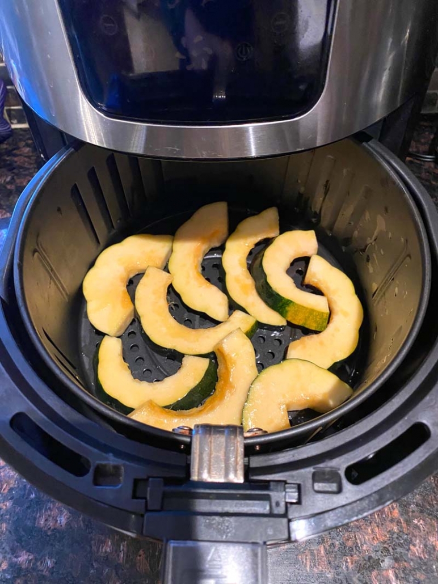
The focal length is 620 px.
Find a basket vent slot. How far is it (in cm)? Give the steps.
Location: (388, 455)
Opposite edges: (348, 481), (429, 429)
Size in pixels = sqrt((429 - 348)**2 + (481 - 429)**2) = 96 px
Actual size ~ 4.4 cm
Distance from the camera = focal length * actual size / size in pixels = 620 * 4.4 / 96 = 28.4 cm
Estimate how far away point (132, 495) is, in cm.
26.0
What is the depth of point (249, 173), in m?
0.421
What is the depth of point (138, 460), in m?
0.267
